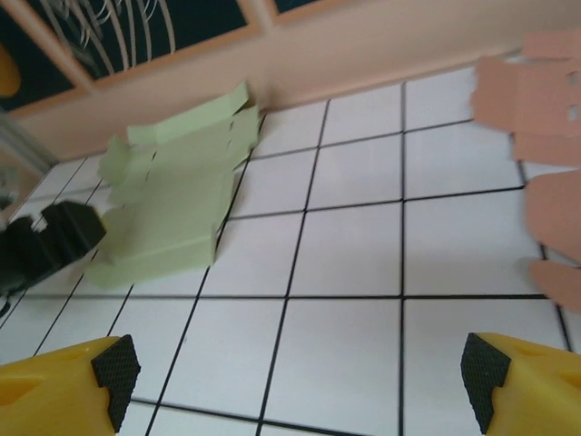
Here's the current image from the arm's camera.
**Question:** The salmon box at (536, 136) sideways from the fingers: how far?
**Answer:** Roughly 219 mm right for the salmon box at (536, 136).

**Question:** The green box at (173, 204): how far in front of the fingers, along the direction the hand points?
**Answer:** I'd say 372 mm.

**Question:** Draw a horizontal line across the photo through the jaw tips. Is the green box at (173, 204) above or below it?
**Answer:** In the photo, the green box at (173, 204) is above the jaw tips.

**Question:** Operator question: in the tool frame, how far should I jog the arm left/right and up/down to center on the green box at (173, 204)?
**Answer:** Aligning the claw with the green box at (173, 204) in the end effector's frame takes 160 mm left and 122 mm down.

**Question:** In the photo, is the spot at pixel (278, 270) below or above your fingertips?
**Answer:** In the photo, the spot at pixel (278, 270) is above the fingertips.

